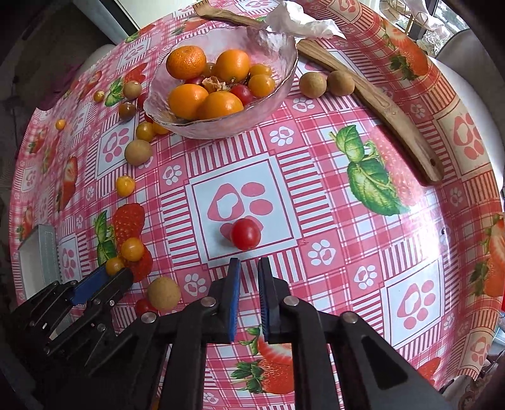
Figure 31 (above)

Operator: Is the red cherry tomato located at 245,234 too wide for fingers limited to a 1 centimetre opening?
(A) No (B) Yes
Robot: B
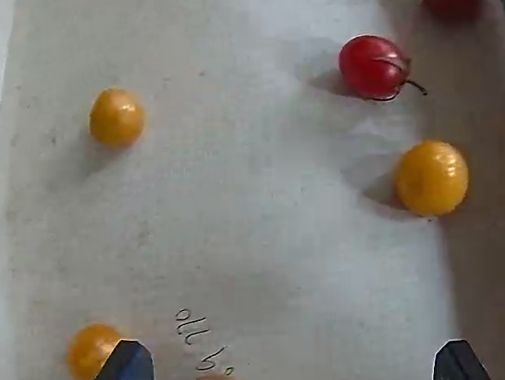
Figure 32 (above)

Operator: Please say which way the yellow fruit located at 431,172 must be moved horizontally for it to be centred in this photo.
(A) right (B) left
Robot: B
